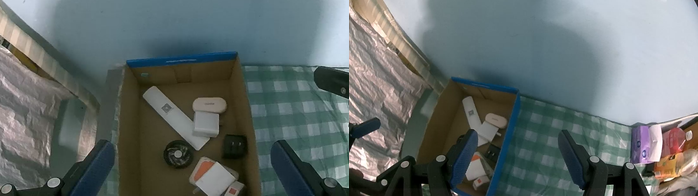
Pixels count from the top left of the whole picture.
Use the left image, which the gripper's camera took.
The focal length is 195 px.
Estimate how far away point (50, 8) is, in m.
0.315
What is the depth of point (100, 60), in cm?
49.7
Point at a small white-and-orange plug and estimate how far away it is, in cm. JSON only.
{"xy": [233, 194], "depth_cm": 30.2}
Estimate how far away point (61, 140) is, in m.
0.565
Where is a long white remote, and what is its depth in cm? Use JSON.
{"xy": [175, 117], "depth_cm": 43.2}
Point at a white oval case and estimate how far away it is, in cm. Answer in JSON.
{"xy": [209, 105], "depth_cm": 42.7}
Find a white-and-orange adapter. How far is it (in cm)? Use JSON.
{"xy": [212, 176], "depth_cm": 32.9}
